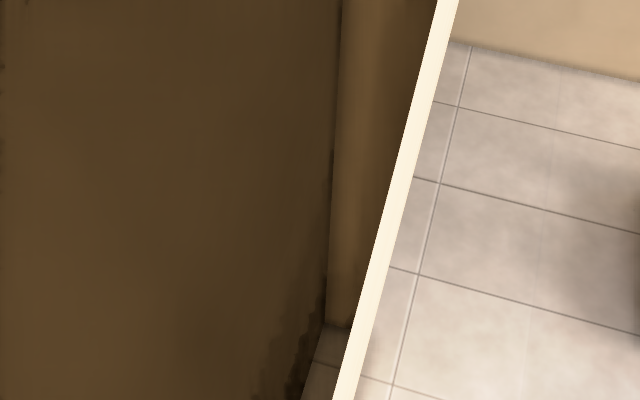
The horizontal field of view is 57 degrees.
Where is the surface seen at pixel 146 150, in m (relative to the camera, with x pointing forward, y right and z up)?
(0.274, -0.080, 0.023)

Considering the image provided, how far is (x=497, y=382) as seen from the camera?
1.435m

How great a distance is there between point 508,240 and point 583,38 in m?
0.727

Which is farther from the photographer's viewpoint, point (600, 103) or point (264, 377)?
point (600, 103)

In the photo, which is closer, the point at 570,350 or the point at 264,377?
the point at 264,377

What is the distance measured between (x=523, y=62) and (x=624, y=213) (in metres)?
0.608

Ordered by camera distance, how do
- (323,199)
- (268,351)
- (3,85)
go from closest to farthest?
1. (3,85)
2. (268,351)
3. (323,199)

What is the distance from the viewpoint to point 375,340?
1.484 m

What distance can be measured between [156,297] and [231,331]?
210 millimetres

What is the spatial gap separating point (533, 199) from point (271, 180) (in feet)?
4.402

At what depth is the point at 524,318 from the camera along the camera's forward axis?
59.81 inches

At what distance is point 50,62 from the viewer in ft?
0.627

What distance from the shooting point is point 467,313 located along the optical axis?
1.524 meters

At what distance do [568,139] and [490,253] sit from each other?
489mm

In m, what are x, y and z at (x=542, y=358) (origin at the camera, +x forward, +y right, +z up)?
(1.466, 0.548, -0.391)

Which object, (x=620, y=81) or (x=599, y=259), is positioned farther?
(x=620, y=81)

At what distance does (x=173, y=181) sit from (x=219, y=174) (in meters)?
0.073

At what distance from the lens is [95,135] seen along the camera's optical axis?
228 mm

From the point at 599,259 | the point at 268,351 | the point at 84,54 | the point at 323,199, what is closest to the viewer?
the point at 84,54

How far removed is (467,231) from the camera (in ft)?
5.407

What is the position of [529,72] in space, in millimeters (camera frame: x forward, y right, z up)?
(1960, 690, 420)

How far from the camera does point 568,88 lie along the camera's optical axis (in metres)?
1.926

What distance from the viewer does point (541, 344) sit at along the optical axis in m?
1.485
